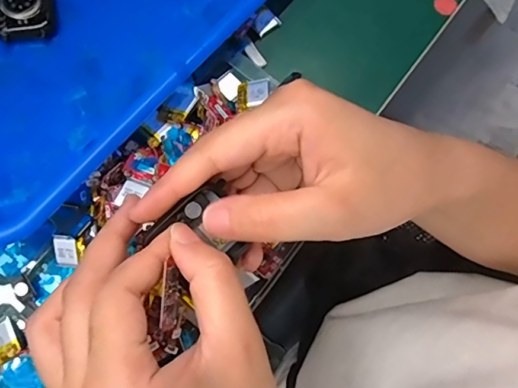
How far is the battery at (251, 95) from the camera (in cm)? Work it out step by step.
Opposite edges: (237, 92), (270, 92)
Real size ≈ 2.1 cm
Size in pixels = 270 − 237 = 33 px
Focal length ≈ 470 px
Depth = focal length × real size ÷ size in pixels = 470 × 2.1 ÷ 33 = 29.9 cm
